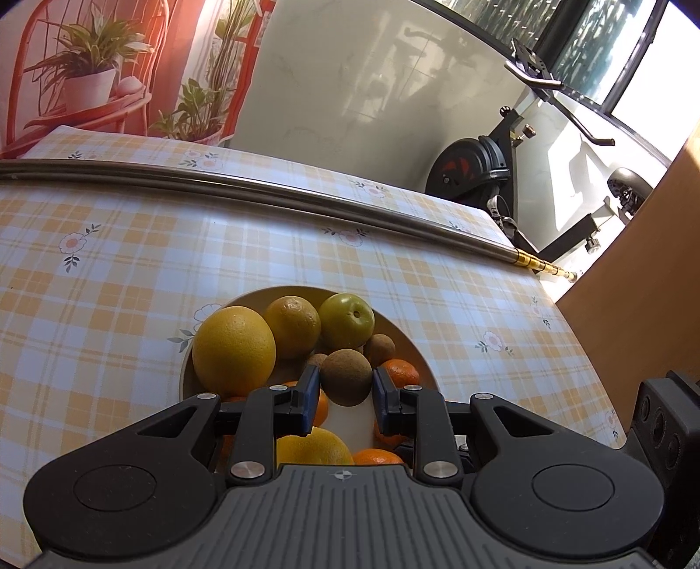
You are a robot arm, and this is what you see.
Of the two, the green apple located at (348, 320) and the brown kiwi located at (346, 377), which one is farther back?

green apple

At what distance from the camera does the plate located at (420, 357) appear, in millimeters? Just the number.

271

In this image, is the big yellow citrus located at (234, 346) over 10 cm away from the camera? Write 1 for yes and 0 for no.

1

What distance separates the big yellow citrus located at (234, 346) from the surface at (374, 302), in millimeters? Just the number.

187

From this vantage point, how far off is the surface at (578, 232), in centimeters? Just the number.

78.5

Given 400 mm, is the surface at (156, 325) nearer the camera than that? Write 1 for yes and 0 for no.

1

